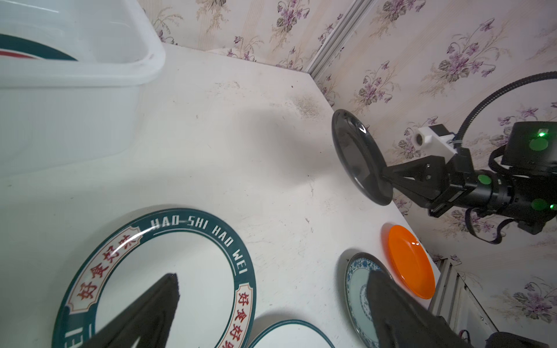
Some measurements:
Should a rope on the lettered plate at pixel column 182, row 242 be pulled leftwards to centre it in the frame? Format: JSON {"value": "no"}
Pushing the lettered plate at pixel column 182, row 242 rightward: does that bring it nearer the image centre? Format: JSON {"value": "yes"}
